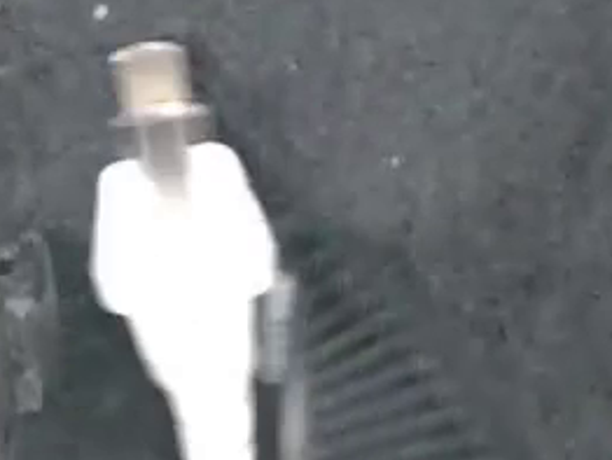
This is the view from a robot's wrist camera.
Question: Judging from the image, how far is the held plug at x=188, y=283 from the surface at x=519, y=66, in millimeters? Answer in JSON.
Answer: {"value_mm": 44}

Question: camera to the surface at x=477, y=85 distance pls
(in millimeters) Answer in JSON.
Answer: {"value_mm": 120}

Question: the camera and the surface at x=519, y=66 less than 50 mm apart? Answer in JSON.
Answer: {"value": false}

Question: Check which of the surface at x=592, y=325 and the held plug at x=188, y=283 is farther from the camera. Answer in JSON.
Answer: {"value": "surface at x=592, y=325"}

Question: Tell me how far into the scene the surface at x=244, y=197 sits, measured from the camera. (in millimeters) Answer in JSON.
Answer: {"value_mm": 111}

Question: How far does the camera sit from the surface at x=316, y=176, in millimeters? Answer in JSON.
Answer: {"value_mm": 120}

Question: Under 63 mm from the camera, the surface at x=288, y=129? Answer in JSON.
Answer: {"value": false}

